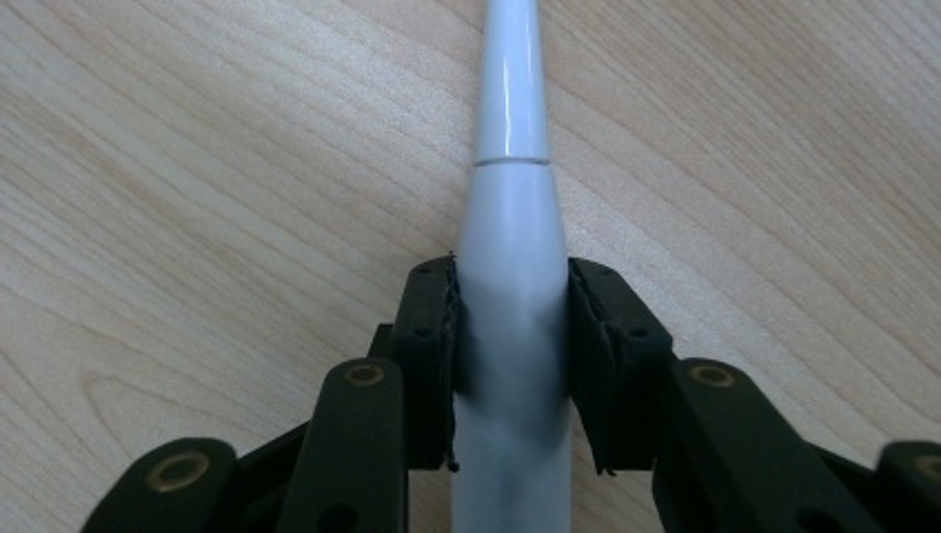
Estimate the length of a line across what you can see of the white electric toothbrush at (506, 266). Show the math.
True size ≈ 2.0 cm
Opposite edges: (458, 266), (567, 266)
Size in pixels = 567 - 458 = 109 px
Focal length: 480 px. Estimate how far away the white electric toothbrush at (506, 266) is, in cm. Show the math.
Depth = focal length * true size / size in pixels = 480 * 2.0 / 109 = 8.8 cm
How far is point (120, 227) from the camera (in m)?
0.109
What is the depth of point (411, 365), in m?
0.072
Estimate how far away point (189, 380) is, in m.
0.111
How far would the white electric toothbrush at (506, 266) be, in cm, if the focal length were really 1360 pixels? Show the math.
Depth = focal length * true size / size in pixels = 1360 * 2.0 / 109 = 25.0 cm
